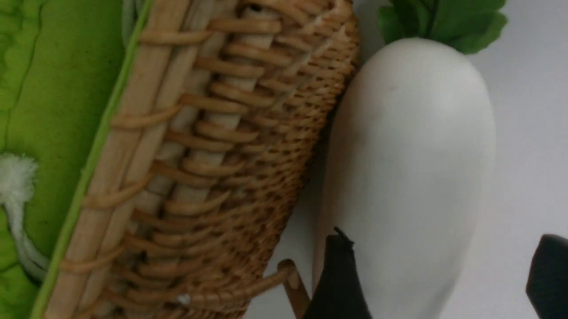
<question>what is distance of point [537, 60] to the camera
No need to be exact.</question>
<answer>16 cm</answer>
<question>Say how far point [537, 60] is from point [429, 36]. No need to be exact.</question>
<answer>5 cm</answer>
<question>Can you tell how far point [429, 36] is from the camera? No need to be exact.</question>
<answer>14 cm</answer>
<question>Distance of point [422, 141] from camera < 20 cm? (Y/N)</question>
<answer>Y</answer>
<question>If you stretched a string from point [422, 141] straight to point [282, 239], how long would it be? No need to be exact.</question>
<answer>9 cm</answer>
